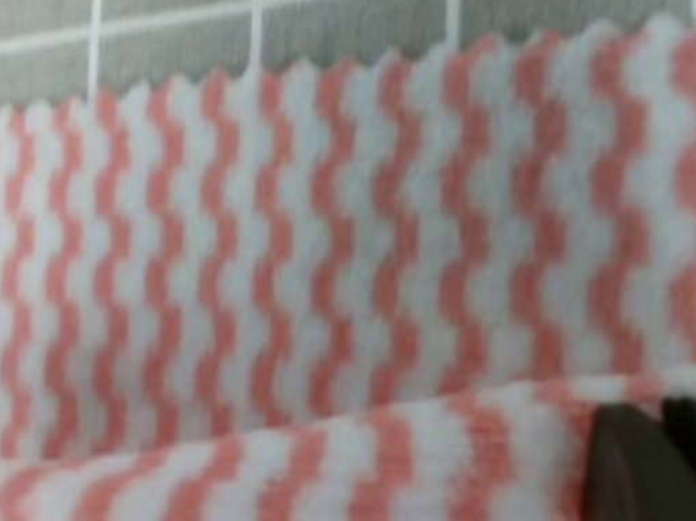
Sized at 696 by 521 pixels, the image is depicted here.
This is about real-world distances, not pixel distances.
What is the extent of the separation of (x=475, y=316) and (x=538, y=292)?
13 millimetres

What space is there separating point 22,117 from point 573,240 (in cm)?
14.8

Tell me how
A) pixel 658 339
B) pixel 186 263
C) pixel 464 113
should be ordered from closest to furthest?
pixel 658 339, pixel 464 113, pixel 186 263

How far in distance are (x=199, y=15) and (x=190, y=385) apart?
0.299ft

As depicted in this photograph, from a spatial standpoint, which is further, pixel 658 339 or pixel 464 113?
pixel 464 113

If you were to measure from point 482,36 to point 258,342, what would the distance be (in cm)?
8.2

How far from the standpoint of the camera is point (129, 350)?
0.20m

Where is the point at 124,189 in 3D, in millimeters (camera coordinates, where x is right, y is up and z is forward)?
(-56, 18, 209)

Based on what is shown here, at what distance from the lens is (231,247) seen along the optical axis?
0.20 m

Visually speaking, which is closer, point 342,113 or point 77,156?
point 342,113

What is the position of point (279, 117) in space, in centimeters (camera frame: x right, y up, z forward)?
(-1.6, 3.3, 19.5)

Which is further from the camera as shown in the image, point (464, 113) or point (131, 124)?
point (131, 124)

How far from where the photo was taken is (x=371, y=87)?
0.19 metres

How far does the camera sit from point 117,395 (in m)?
0.20

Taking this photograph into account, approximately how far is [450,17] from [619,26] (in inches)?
1.37

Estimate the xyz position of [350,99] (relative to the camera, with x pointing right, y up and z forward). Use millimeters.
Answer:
(1, 36, 189)

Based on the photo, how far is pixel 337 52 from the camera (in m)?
0.19

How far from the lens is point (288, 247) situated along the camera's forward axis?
18.9 cm

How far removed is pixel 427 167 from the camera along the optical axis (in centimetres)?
17.9

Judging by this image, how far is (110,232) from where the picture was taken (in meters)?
0.21

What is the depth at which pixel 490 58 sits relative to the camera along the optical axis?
0.584 feet

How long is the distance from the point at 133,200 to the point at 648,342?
0.406ft

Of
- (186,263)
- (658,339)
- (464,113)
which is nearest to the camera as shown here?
(658,339)
